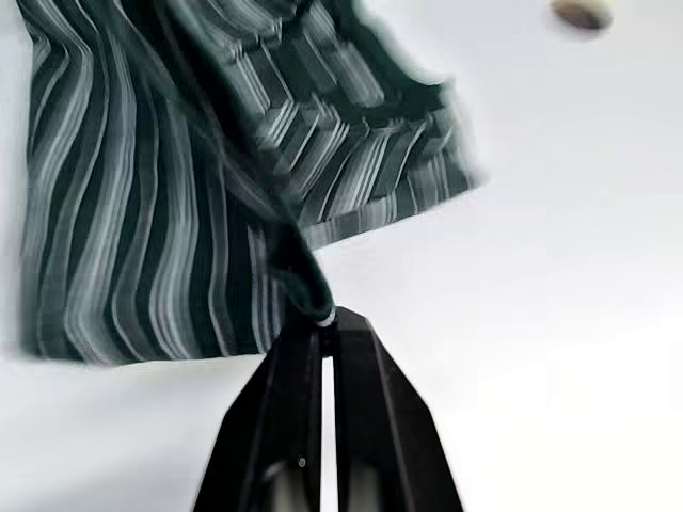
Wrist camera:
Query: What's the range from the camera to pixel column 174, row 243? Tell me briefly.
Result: Roughly 18.9 centimeters.
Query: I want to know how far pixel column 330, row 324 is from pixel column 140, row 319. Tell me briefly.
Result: About 14.6 centimeters.
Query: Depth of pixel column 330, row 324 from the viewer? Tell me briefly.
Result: Roughly 8.2 centimeters from the viewpoint.
